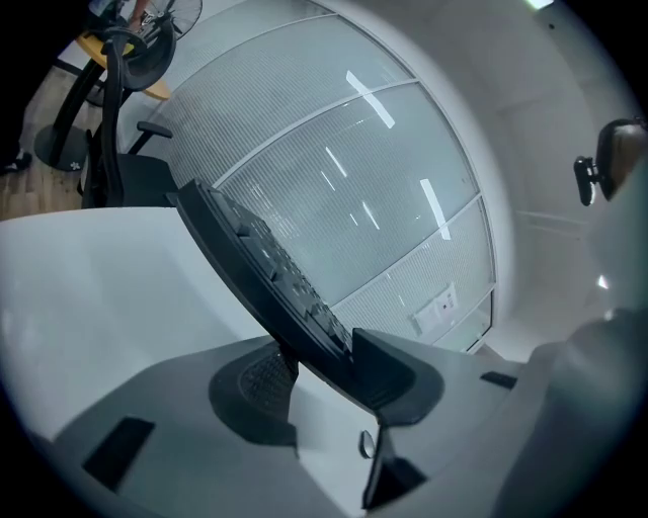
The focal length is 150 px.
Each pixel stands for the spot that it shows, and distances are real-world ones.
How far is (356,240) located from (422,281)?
639 mm

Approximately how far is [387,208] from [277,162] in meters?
0.71

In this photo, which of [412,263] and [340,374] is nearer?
[340,374]

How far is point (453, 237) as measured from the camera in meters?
0.99

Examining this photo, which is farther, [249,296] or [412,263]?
[412,263]

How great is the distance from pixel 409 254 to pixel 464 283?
2.511 ft

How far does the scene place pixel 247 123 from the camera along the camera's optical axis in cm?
67.6

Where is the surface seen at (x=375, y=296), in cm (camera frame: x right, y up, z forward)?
(35.3, -27.4, 103.4)

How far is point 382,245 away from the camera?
37.31 inches

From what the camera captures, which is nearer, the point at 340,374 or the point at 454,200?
the point at 340,374

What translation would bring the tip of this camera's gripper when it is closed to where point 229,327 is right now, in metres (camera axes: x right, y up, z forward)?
(-0.195, -0.082, 0.146)

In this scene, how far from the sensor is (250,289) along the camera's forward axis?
0.08 meters

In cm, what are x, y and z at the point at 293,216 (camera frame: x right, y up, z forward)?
(-18.4, 24.5, 85.2)

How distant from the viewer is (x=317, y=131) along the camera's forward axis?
2.434 ft

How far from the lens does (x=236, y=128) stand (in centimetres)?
67.5

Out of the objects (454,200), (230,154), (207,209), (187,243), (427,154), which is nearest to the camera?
(207,209)

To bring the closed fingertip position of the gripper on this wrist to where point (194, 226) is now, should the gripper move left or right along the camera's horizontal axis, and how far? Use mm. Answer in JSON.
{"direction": "left", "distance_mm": 82}

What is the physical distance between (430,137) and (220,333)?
149.2 centimetres

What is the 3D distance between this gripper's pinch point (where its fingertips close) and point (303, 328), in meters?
0.04

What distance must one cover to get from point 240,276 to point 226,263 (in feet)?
0.04

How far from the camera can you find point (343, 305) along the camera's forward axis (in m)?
1.02

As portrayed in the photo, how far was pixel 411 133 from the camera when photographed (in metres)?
0.78

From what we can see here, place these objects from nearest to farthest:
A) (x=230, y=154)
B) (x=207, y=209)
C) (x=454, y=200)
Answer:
(x=207, y=209)
(x=230, y=154)
(x=454, y=200)

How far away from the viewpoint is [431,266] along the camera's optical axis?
1030 millimetres

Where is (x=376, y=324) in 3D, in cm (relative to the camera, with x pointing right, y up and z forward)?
(39.4, -51.1, 109.6)

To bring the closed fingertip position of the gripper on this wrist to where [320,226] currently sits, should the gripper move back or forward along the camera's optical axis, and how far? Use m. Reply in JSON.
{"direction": "forward", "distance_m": 0.772}

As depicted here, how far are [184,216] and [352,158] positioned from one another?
0.96m
